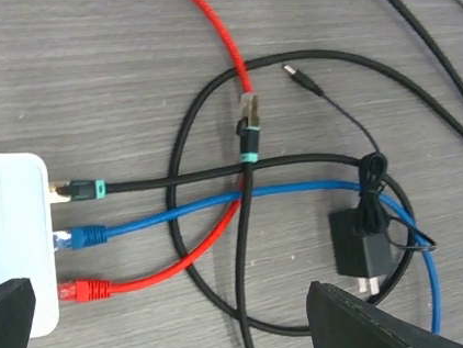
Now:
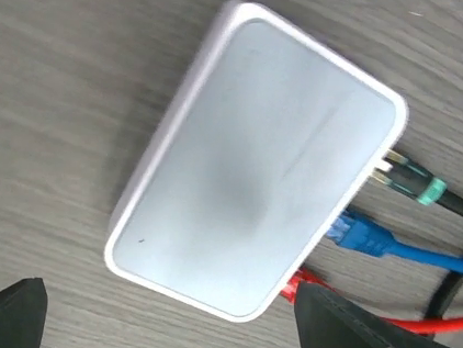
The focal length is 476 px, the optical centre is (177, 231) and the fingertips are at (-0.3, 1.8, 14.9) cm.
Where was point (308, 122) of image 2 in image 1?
out of view
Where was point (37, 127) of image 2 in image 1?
out of view
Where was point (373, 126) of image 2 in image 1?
[29, 176]
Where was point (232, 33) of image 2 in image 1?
out of view
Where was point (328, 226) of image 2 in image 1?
[53, 245]
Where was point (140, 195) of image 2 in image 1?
out of view
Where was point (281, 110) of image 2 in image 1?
out of view
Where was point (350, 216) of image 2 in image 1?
[66, 229]
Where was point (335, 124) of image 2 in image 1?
[7, 187]
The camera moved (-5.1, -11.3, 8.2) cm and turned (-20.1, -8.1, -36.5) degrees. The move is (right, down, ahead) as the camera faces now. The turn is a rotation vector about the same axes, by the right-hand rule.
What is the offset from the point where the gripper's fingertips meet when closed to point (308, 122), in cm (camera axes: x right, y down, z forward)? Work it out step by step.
Match in image 1: out of view, so can't triangulate
Depth by eye ≈ 15.5 cm
Right of the camera = (x − centre x) × depth ÷ focal length = (308 − 177) × 15.5 ÷ 476 = 4.3 cm
Down from the camera = (y − centre y) × depth ÷ focal length = (122 − 231) × 15.5 ÷ 476 = -3.5 cm
From the fingertips = (right, down, depth) − fingertips = (4.3, -3.5, 15.5) − (-0.3, 1.8, 14.9) = (4.6, -5.3, 0.6) cm
Between the fingers? no
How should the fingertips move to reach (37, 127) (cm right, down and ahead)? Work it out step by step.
Match in image 1: out of view, so can't triangulate
Depth by eye ≈ 17.3 cm
Right of the camera = (x − centre x) × depth ÷ focal length = (37 − 177) × 17.3 ÷ 476 = -5.1 cm
Down from the camera = (y − centre y) × depth ÷ focal length = (127 − 231) × 17.3 ÷ 476 = -3.8 cm
From the fingertips = (right, down, depth) − fingertips = (-5.1, -3.8, 17.3) − (-0.3, 1.8, 14.9) = (-4.8, -5.6, 2.4) cm
Between the fingers? no
